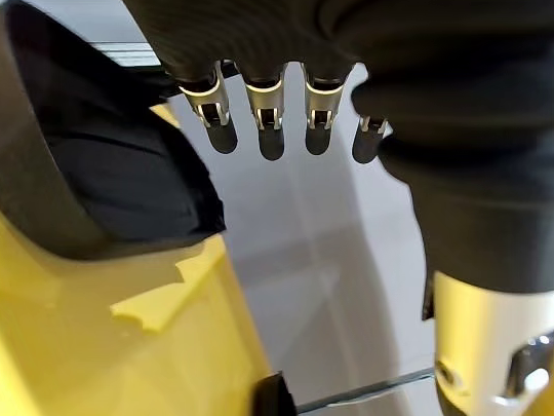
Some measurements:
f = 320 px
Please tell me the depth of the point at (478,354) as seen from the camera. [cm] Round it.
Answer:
7
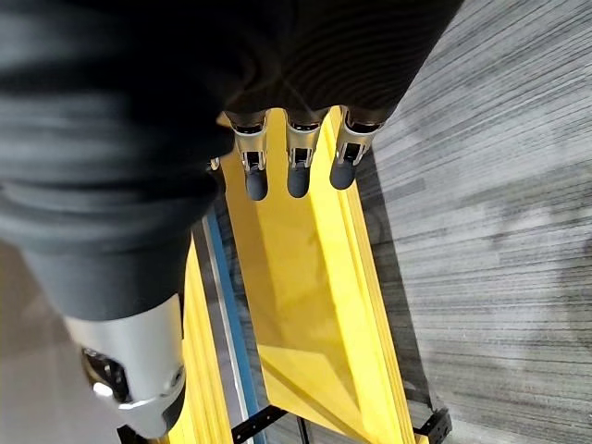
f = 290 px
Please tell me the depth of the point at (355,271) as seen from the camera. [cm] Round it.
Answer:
55
